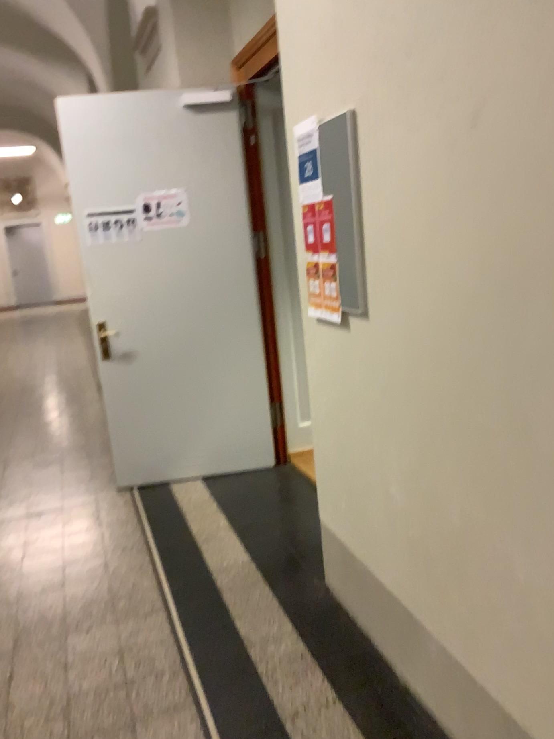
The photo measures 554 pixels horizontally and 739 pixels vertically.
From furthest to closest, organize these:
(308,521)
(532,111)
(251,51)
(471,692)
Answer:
(251,51) → (308,521) → (471,692) → (532,111)

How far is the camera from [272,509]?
11.6 ft

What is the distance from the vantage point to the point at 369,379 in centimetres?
211

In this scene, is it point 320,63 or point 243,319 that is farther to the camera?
point 243,319

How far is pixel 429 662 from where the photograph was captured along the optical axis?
6.49 ft

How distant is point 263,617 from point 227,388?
5.84 ft

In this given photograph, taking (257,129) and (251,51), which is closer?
(251,51)

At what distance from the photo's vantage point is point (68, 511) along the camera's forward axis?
372 cm

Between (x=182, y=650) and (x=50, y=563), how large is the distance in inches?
42.0

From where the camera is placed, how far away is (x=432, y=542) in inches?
73.2

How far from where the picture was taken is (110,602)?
9.03 ft

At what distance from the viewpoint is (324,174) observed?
2.15 m

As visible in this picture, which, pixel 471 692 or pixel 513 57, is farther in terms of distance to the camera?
pixel 471 692

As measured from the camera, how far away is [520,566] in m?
1.48

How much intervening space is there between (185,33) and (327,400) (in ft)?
9.14

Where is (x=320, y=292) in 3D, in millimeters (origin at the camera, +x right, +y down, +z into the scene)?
(163, -284, 2370)

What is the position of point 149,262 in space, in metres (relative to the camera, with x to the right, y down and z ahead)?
(-0.77, -0.65, 3.87)

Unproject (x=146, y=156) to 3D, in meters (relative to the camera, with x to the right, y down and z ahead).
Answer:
(-0.76, -1.24, 3.74)

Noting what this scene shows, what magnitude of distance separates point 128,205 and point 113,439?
145 cm

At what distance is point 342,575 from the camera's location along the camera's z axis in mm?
2548

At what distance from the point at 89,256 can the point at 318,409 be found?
6.38ft

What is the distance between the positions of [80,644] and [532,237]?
2191 mm

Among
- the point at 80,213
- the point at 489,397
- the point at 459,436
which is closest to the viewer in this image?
the point at 489,397
